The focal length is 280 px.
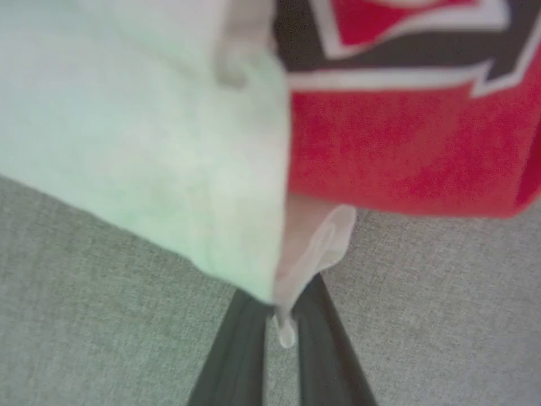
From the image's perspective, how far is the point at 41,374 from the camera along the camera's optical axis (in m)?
0.107

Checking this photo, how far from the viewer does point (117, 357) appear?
10.3 cm

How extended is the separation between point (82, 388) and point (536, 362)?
187 millimetres

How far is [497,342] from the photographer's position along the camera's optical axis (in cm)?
10.6

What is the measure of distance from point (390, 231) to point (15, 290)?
13.7 cm

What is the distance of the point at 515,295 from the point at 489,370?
0.035m

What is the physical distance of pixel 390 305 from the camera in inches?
3.97

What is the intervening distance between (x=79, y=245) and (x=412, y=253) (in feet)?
0.384

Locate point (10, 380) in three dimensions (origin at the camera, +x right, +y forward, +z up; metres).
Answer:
(-0.102, 0.109, -0.069)

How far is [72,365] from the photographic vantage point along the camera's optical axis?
105 millimetres

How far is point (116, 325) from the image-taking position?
10.1cm

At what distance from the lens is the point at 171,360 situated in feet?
0.335

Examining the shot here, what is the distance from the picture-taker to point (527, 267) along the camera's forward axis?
0.100 m

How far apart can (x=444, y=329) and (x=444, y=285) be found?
1.9 cm

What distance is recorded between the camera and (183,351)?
0.332 ft

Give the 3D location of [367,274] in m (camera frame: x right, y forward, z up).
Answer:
(0.036, 0.100, -0.026)

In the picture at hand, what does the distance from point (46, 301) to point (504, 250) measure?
0.562 ft

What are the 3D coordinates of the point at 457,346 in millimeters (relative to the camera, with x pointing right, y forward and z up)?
(76, 105, -58)
